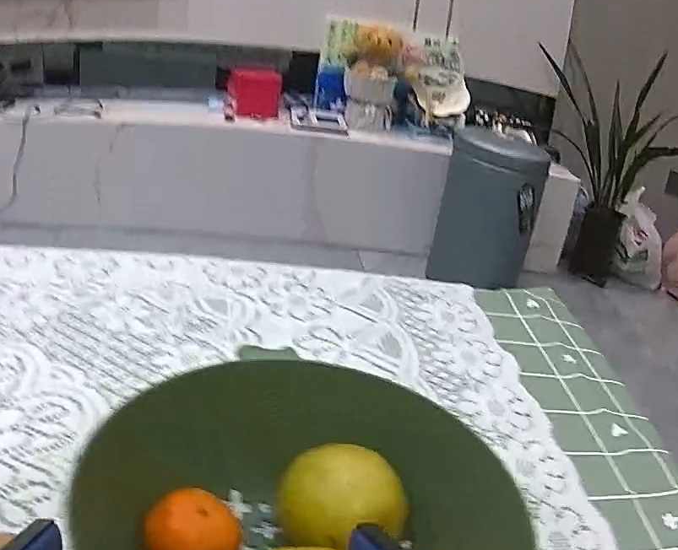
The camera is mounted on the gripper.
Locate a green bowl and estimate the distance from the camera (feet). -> 487,491, 0.9 ft
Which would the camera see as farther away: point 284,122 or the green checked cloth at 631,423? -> I'd go with point 284,122.
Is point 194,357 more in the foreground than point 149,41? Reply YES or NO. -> YES
